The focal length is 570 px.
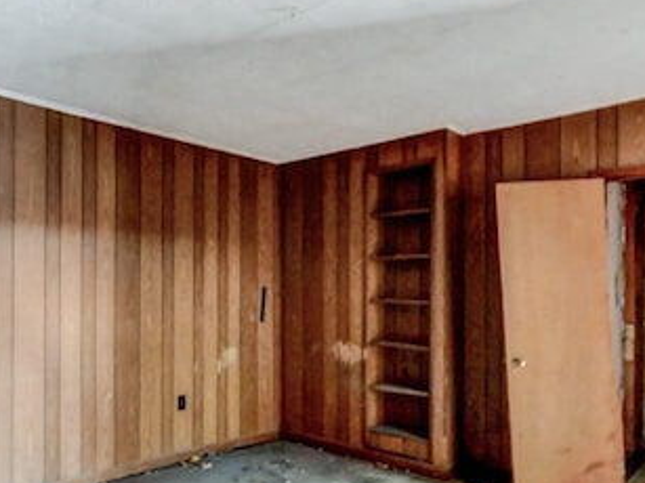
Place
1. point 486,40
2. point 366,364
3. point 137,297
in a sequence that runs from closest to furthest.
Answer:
point 486,40
point 137,297
point 366,364

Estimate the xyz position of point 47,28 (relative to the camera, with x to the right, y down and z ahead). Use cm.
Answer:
(-120, -93, 234)

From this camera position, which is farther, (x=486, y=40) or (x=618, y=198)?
(x=618, y=198)

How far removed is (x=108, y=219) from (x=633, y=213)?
13.3ft

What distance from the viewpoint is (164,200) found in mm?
4073

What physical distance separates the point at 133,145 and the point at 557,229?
281cm

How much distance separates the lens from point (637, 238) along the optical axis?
209 inches

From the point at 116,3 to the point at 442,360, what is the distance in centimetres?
314

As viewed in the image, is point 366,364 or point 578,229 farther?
point 366,364

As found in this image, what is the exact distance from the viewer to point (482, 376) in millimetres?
4315

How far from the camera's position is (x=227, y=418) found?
450 cm

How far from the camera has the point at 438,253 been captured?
13.9 ft

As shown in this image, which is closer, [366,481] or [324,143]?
[366,481]

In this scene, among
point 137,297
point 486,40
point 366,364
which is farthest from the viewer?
point 366,364

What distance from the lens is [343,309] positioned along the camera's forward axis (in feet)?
15.6

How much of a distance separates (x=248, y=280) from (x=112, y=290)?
1.38 meters

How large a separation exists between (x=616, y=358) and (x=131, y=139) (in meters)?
3.58

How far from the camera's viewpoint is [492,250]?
432cm

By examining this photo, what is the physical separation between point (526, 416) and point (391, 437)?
3.29 ft

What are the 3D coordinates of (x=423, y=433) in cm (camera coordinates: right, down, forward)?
(70, 144, 440)

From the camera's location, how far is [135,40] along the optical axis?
8.29 feet

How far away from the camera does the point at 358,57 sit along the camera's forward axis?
2.93 m

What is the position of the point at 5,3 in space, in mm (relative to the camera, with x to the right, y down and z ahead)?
(-1258, -948, 2102)
